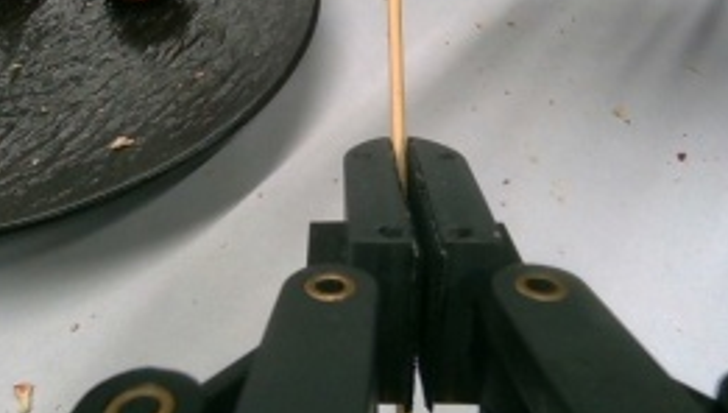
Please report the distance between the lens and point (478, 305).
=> The depth is 8 cm.
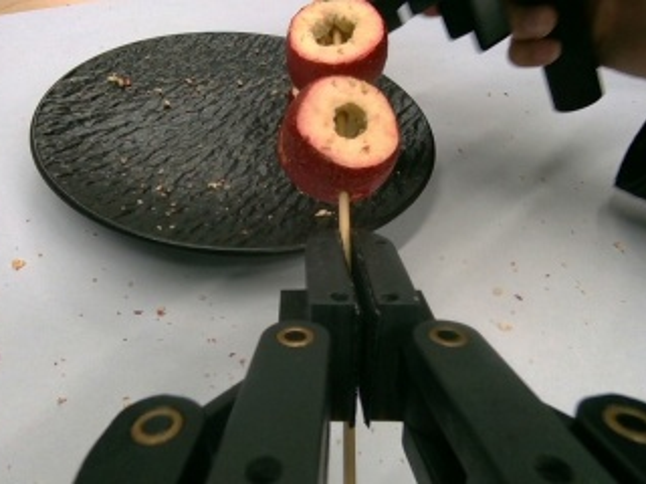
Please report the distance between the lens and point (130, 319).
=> The depth is 16 cm.
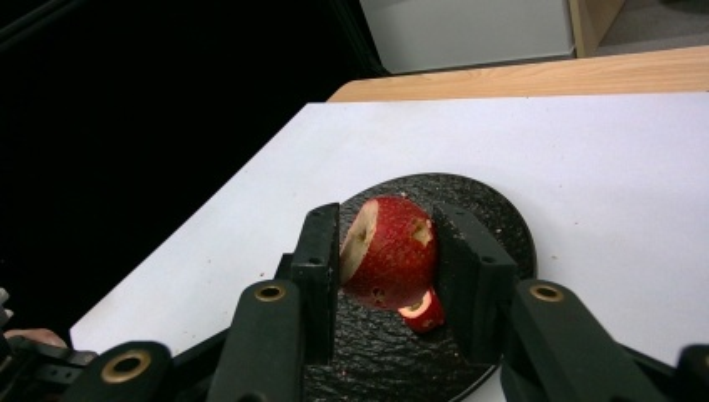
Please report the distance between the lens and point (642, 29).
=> The depth is 128 cm.
